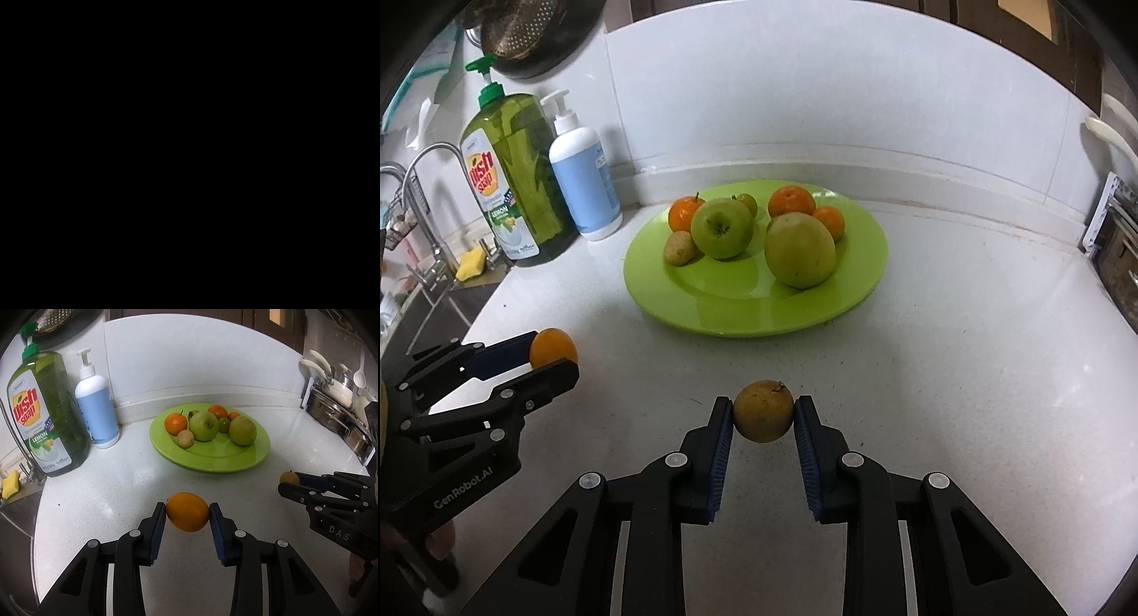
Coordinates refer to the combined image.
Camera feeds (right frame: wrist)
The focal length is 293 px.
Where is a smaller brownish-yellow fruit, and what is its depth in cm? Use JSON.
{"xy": [764, 410], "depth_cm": 11.0}
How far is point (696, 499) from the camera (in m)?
0.067
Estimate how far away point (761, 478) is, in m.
0.131
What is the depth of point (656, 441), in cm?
14.6
